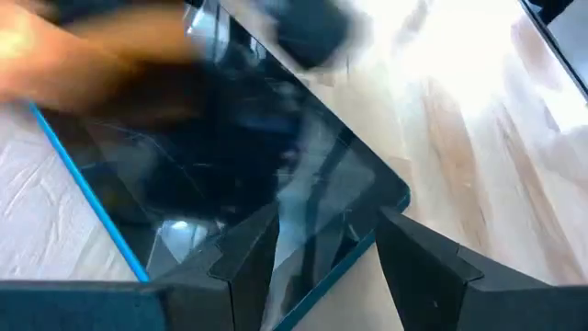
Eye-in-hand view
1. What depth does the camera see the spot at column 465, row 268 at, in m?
Approx. 0.06 metres.
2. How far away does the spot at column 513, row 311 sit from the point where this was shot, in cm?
Approx. 5 centimetres.
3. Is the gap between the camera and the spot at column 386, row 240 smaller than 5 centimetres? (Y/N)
N.
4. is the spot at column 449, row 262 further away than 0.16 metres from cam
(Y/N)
N.
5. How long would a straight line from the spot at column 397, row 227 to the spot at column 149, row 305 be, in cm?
Approx. 7 centimetres.
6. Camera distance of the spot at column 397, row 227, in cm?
Approx. 9 centimetres.
